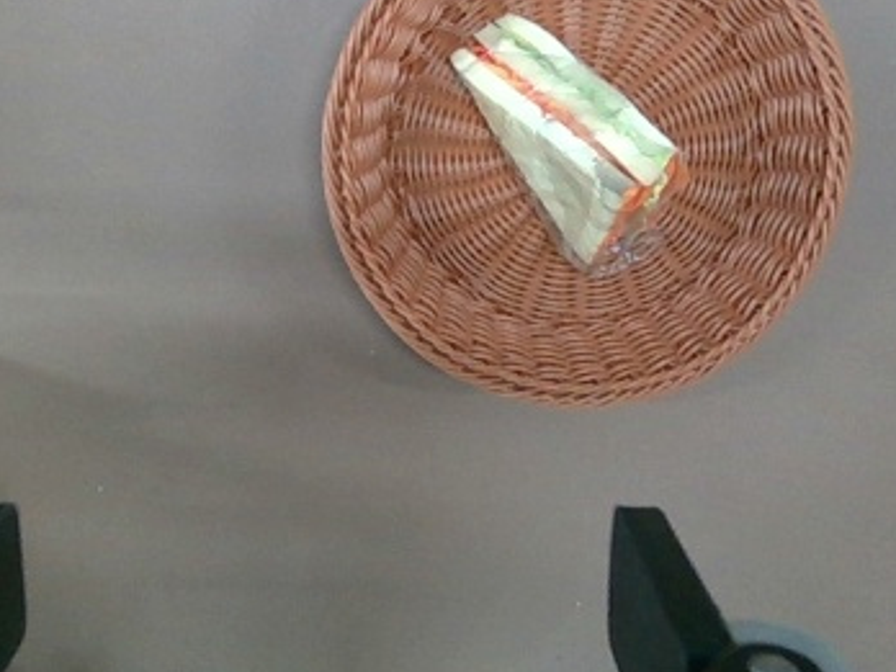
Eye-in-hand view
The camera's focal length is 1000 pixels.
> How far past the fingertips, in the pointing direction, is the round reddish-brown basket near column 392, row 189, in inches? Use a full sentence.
The round reddish-brown basket near column 392, row 189 lies ahead of the gripper tips, along the gripper axis, by 17.0 in.
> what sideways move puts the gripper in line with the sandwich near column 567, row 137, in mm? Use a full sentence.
Centering the tool tip on the sandwich near column 567, row 137 calls for a sideways translation of 99 mm to the right.
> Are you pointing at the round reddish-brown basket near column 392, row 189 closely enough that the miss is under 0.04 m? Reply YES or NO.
YES
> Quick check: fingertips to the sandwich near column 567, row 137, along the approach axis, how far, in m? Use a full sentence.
Measured along the approach axis, the fingertips are short of the sandwich near column 567, row 137 by 0.346 m.
